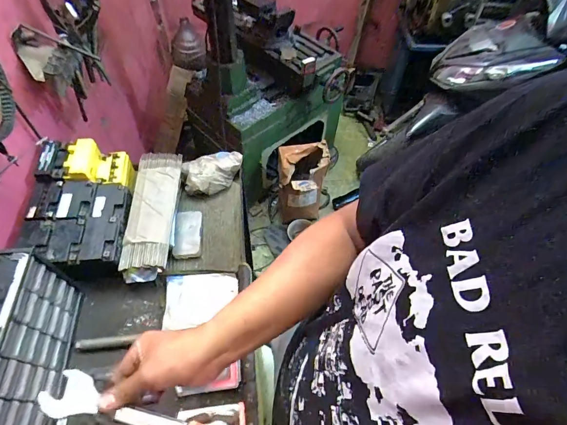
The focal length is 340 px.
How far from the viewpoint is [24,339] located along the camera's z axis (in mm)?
578

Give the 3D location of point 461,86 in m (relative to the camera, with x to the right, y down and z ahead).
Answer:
(0.712, -0.506, 1.343)

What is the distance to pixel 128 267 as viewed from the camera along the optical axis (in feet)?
2.396

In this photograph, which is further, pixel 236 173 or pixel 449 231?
pixel 236 173

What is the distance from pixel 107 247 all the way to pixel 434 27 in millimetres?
1605

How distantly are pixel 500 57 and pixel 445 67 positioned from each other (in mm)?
194

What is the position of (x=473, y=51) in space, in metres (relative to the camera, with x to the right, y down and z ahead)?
(0.748, -0.636, 1.325)

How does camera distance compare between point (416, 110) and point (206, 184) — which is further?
point (416, 110)

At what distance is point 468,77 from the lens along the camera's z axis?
1.326m

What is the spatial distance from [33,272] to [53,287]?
0.074 metres

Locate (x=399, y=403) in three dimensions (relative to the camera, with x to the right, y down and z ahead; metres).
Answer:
(0.088, 0.145, 0.255)

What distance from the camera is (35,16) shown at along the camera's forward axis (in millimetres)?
881

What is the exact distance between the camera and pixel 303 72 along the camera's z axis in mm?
1344

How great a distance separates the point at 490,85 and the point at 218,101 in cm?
107.2

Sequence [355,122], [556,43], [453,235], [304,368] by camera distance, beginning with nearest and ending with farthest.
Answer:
[453,235]
[304,368]
[556,43]
[355,122]

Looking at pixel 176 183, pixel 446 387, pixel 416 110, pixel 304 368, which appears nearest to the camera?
pixel 446 387

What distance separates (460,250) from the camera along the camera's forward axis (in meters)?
0.243

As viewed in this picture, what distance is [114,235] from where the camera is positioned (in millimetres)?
745

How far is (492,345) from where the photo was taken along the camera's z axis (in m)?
0.210

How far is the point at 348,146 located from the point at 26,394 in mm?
1766

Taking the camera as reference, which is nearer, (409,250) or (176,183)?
(409,250)

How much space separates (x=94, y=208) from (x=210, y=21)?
788 millimetres

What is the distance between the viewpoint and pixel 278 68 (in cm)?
135.4
